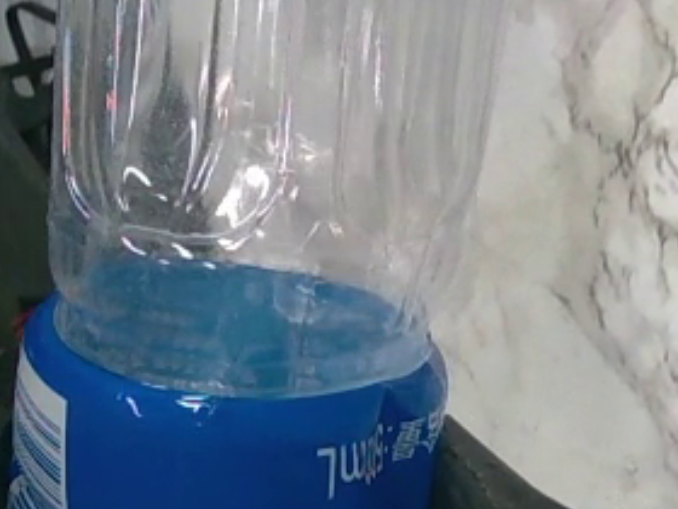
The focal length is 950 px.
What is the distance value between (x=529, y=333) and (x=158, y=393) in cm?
29.0

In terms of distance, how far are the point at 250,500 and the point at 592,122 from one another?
0.312m

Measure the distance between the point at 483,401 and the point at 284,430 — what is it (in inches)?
11.17

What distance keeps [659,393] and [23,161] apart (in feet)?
0.845

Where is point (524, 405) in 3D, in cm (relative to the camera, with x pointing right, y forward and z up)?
(7.1, 37.1, -5.9)

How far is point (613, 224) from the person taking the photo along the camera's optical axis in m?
0.372

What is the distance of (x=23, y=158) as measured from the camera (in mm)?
176

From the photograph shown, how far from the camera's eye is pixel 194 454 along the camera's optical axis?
0.333 feet

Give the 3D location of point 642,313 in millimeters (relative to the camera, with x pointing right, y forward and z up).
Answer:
(112, 360, -22)

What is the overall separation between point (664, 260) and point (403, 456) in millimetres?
272

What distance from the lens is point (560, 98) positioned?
1.288ft

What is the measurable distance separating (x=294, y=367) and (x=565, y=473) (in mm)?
273

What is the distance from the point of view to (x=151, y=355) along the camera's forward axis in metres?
0.107

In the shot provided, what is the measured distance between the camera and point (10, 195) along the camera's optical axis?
17.4 centimetres

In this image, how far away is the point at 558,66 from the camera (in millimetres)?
396

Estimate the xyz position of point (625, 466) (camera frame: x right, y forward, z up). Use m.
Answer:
(0.104, 0.350, -0.077)

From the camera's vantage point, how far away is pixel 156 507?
0.103 metres

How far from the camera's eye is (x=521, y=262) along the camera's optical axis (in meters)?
0.383
